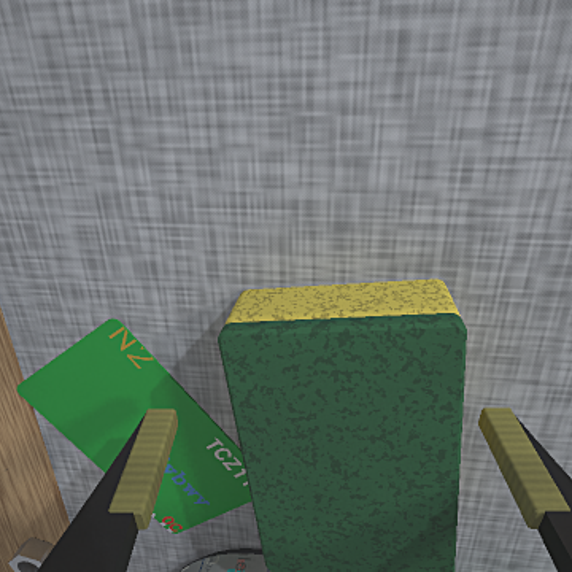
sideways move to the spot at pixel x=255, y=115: Left 2 cm.
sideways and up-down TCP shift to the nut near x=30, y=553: Left 12 cm, down 10 cm.
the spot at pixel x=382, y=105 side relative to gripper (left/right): Right.
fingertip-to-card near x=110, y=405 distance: 8 cm.
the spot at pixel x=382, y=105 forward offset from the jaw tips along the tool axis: 2 cm.
